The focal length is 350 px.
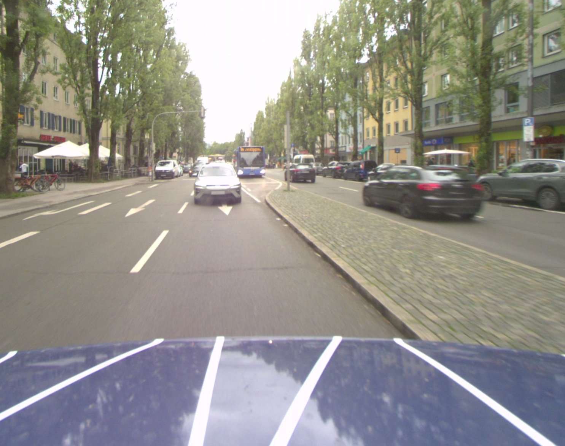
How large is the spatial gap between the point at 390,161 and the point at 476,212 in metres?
41.5

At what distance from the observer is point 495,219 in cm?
815

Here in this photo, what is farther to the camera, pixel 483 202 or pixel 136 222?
pixel 136 222

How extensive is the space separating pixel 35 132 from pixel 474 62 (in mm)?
33213

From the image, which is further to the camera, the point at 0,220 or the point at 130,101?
the point at 130,101

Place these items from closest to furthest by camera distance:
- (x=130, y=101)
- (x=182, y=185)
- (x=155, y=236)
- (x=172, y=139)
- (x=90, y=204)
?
(x=155, y=236)
(x=90, y=204)
(x=182, y=185)
(x=130, y=101)
(x=172, y=139)

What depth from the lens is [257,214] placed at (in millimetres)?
11071

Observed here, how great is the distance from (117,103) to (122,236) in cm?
2219

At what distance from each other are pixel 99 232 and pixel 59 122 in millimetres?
31423

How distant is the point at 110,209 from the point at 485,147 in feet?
71.0

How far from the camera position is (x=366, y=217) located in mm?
10020

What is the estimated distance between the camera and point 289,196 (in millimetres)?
15226

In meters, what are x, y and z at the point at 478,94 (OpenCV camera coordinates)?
(10.97, -7.49, 21.28)

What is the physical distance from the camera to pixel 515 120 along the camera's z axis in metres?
25.8

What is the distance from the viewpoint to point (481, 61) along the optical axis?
69.4 feet

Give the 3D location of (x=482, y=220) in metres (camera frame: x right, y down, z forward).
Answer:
(4.01, -0.14, 8.16)

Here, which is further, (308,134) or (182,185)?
(308,134)

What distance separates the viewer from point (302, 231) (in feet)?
26.0

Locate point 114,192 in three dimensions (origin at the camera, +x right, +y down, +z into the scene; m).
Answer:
(-9.88, -1.66, 18.82)

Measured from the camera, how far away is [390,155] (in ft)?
156

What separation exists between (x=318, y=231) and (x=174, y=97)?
39034 millimetres

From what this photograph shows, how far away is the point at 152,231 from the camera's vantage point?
8179mm

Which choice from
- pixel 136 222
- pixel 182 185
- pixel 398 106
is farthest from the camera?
pixel 398 106
